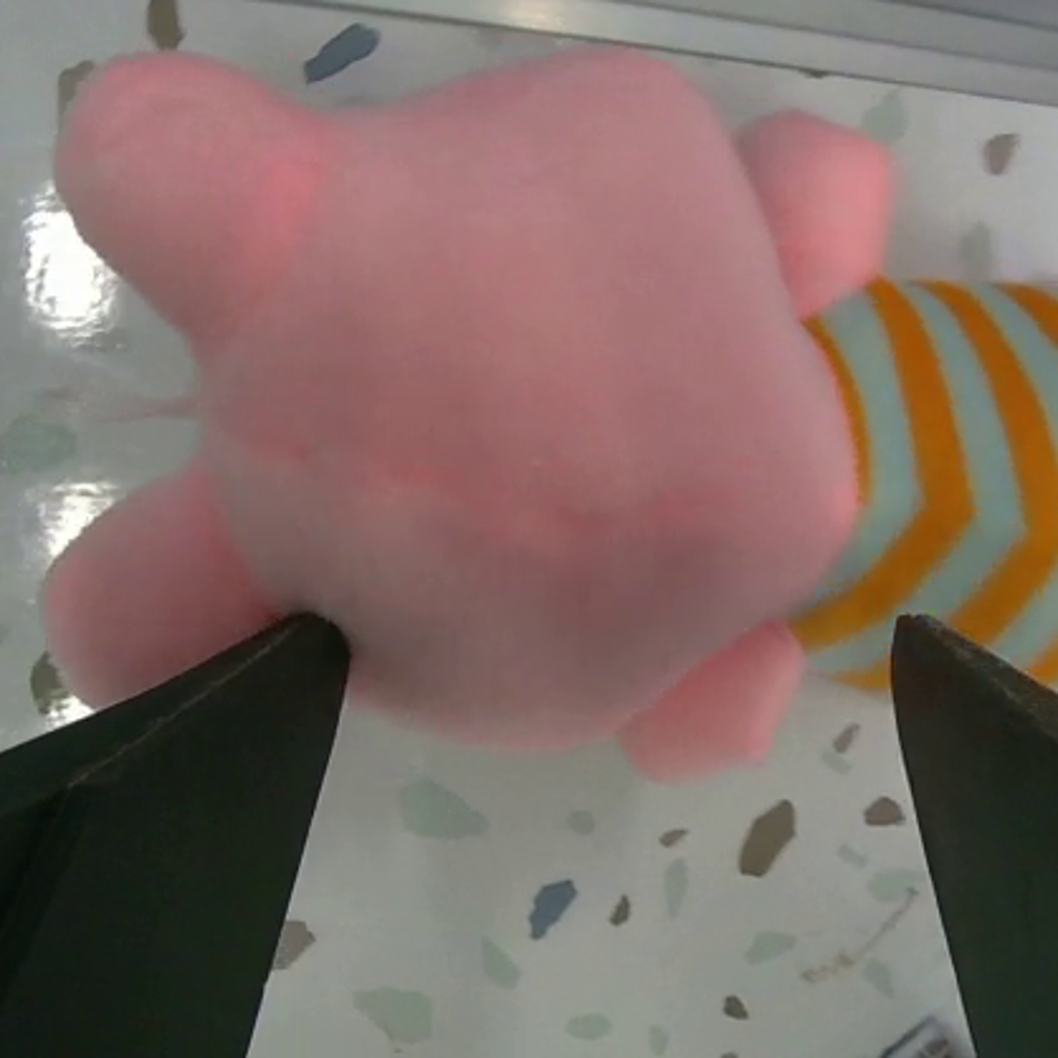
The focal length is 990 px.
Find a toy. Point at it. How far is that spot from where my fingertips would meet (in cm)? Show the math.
Where the fingertips would meet: pixel (614, 637), depth ~ 14.8 cm
Toy: pixel (532, 429), depth ~ 12.3 cm
Ahead = object depth - fingertip depth = 12.3 - 14.8 = -2.5 cm
Right of the fingertips ~ -0.9 cm
Down from the fingertips ~ -3.0 cm
Total distance = sqrt(ahead**2 + right**2 + down**2) = sqrt((-2.5)**2 + (-0.9)**2 + (-3.0)**2) = 4.0 cm
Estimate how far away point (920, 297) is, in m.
0.17
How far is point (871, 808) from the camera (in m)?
0.26
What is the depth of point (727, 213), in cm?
13.8
